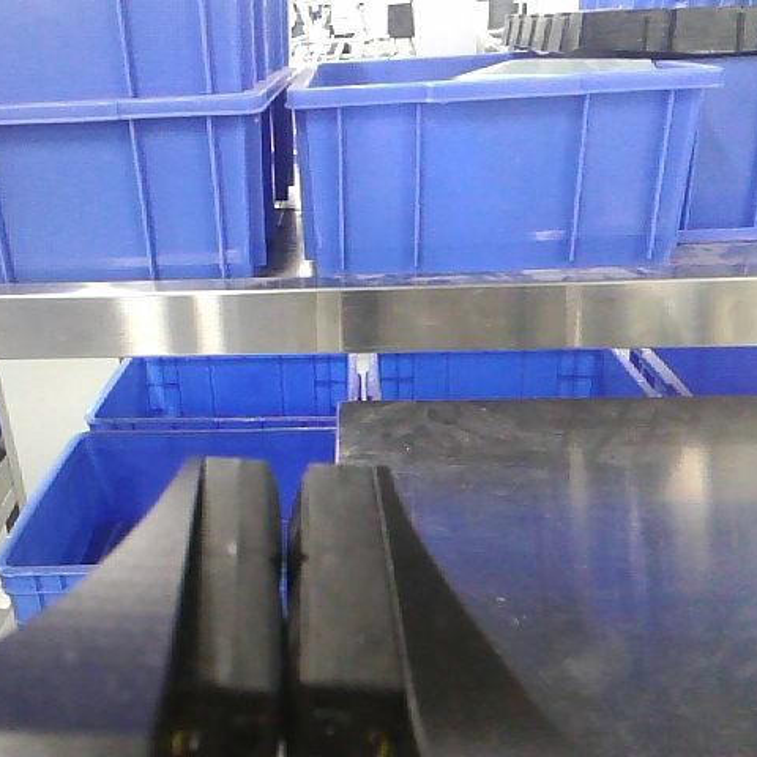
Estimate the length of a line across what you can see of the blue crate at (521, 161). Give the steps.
Real span ≈ 31.7 cm
Endpoints: (301, 171), (689, 154)
Span in pixels = √((689 - 301)² + (171 - 154)²) = 388 px
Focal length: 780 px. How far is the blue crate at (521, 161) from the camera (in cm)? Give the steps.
Distance = focal length × real span / span in pixels = 780 × 31.7 / 388 = 63.7 cm
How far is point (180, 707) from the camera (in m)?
0.073
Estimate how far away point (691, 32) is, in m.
0.711
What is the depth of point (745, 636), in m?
0.400
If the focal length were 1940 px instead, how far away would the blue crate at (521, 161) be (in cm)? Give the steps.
Distance = focal length × real span / span in pixels = 1940 × 31.7 / 388 = 158.5 cm
